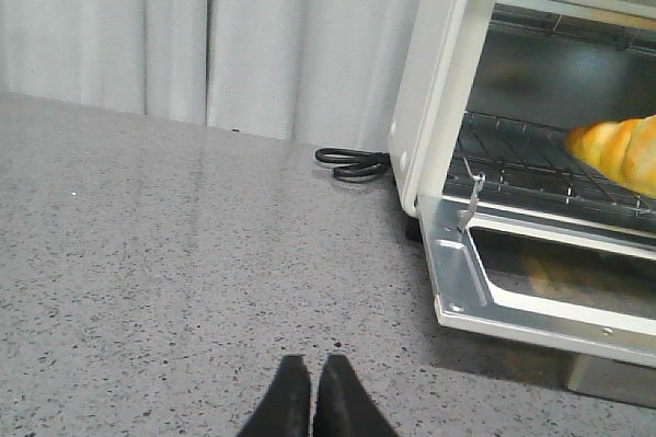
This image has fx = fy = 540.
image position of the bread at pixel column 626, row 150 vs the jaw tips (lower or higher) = Higher.
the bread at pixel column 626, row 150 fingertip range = 13.3 inches.
